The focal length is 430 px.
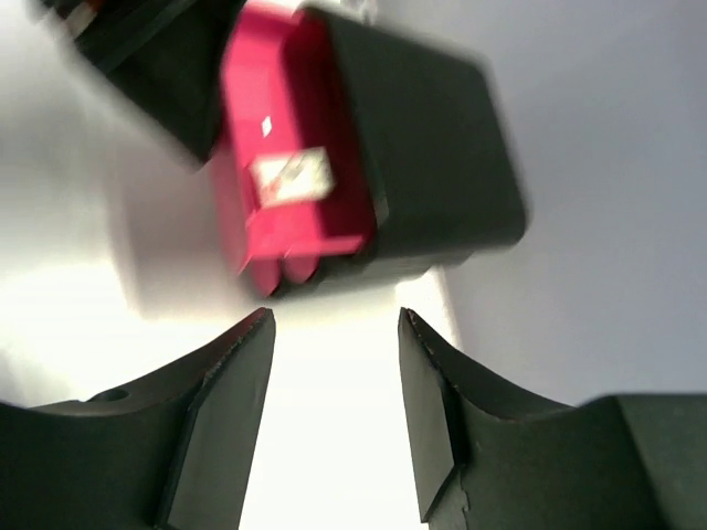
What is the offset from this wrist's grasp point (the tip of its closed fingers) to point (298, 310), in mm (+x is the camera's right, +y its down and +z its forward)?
(-48, 22, 275)

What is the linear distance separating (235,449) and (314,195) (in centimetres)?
20.6

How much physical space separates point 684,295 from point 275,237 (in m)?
0.371

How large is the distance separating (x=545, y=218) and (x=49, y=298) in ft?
1.550

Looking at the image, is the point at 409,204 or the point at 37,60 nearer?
the point at 409,204

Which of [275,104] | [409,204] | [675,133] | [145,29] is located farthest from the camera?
[675,133]

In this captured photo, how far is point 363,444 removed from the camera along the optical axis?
43.3cm

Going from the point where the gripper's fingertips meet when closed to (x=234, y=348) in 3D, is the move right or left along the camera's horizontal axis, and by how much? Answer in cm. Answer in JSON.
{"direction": "left", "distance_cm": 2.3}

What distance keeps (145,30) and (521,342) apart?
48.7cm

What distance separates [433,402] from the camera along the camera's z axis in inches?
3.48

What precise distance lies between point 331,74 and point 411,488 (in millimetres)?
406

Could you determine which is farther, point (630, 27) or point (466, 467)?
point (630, 27)

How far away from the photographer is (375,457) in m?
0.437

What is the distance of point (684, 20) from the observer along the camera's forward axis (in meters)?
0.367

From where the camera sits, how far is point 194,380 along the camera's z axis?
3.37 inches

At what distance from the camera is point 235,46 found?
0.295 m

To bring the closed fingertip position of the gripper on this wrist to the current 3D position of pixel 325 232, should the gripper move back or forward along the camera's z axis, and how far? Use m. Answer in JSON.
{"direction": "forward", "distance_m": 0.134}

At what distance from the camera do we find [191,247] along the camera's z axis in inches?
14.75

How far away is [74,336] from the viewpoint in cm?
30.6

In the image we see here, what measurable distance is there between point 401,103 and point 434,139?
0.117 feet

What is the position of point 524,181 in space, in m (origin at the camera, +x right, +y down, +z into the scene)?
(0.197, -0.104, 0.498)

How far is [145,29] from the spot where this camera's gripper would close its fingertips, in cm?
14.2

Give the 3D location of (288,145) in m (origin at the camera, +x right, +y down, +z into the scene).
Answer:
(-0.045, -0.088, 0.301)

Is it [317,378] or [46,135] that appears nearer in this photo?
[46,135]

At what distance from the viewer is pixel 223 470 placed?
9.4cm

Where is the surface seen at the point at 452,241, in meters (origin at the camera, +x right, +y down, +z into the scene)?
(0.074, -0.023, 0.325)

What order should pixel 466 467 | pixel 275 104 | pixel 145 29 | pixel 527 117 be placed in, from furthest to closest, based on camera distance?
pixel 527 117 → pixel 275 104 → pixel 145 29 → pixel 466 467
